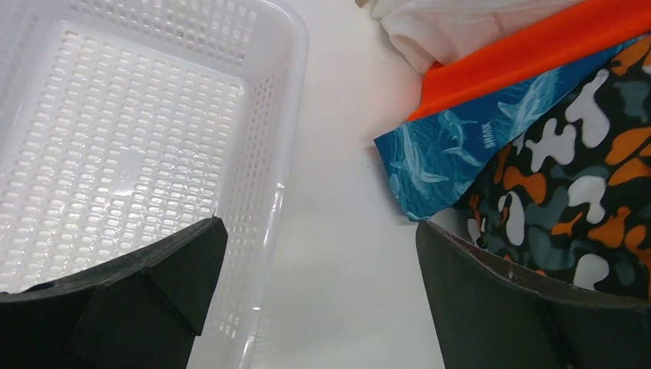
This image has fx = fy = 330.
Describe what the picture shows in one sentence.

Two dark gripper fingers reach over a pale surface, with a white perforated plastic basket on the left and several colourful fabrics, one of them camouflage-patterned, on the right.

Distance of the point at (x=568, y=176) from the lens? [cm] Number only.

29.4

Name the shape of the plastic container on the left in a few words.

Rectangular with rounded corners

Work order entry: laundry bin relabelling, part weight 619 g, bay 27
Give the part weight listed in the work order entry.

619 g

Now determine: point (x=543, y=110) or point (x=211, y=213), which is farther from the camera?

point (x=211, y=213)

What's the range from the camera to the perforated white basket at (x=137, y=138)? [cm] Number only.

33.4

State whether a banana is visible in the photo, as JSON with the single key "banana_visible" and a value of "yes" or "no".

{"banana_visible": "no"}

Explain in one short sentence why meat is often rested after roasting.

Resting lets the juices redistribute so the meat stays moist when it is cut.

